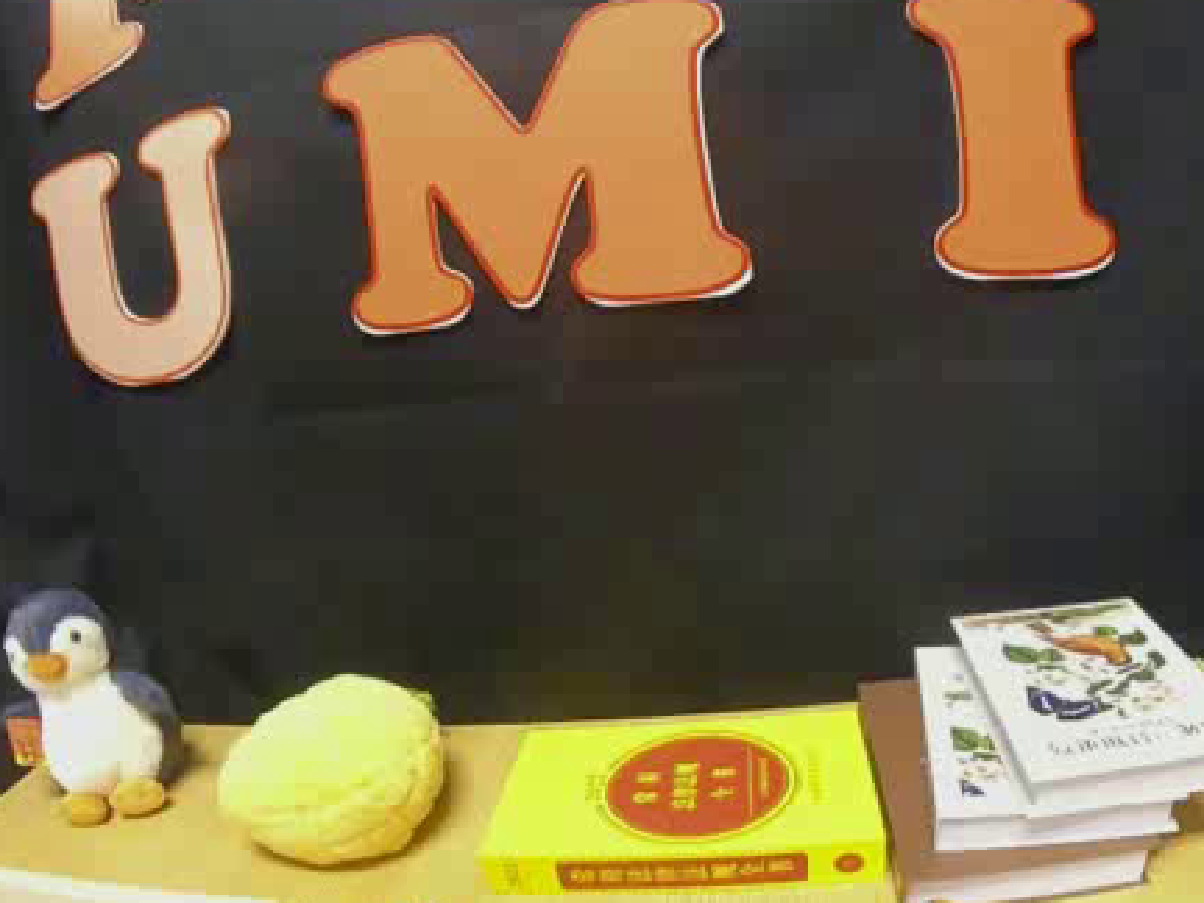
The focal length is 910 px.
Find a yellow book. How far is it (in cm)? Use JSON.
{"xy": [684, 804], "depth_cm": 57.5}
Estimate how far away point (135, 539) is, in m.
0.918
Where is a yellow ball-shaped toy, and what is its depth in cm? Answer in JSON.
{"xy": [335, 762], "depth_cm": 57.3}
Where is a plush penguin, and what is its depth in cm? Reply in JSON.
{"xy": [112, 728], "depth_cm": 65.7}
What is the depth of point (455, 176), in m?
0.733
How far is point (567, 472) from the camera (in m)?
0.821
